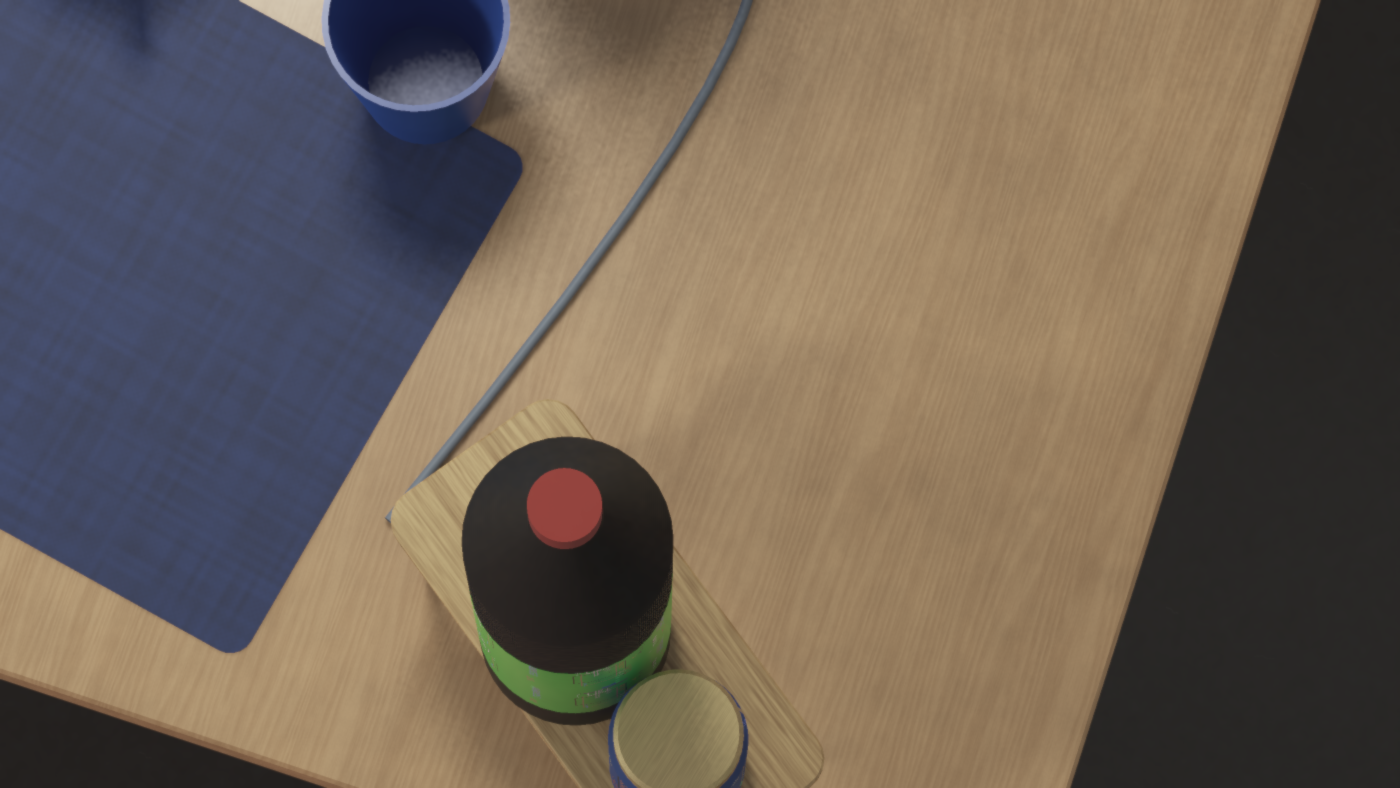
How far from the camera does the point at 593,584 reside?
6.630 feet

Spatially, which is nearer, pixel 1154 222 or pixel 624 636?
pixel 624 636

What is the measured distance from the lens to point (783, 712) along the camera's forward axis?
7.474 feet

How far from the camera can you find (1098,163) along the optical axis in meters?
2.426

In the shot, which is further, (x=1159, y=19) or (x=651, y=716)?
(x=1159, y=19)

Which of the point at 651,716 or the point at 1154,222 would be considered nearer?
the point at 651,716

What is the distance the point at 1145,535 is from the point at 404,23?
438 millimetres

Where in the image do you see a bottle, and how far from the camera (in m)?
[569, 577], 2.014 m

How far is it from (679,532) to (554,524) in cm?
41.0

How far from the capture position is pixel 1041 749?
2.366 m

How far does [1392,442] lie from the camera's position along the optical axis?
3347 mm

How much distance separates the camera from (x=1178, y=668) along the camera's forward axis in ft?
10.870

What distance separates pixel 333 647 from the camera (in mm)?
2372

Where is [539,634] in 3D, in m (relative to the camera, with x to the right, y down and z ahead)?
(-0.066, 0.099, 2.045)

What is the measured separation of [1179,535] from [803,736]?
1.093 metres

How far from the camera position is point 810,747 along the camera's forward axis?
2.275 metres

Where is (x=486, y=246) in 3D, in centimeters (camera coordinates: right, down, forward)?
(-10.4, -7.2, 241.4)

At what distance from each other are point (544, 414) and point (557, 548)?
317 millimetres

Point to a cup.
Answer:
[418,60]
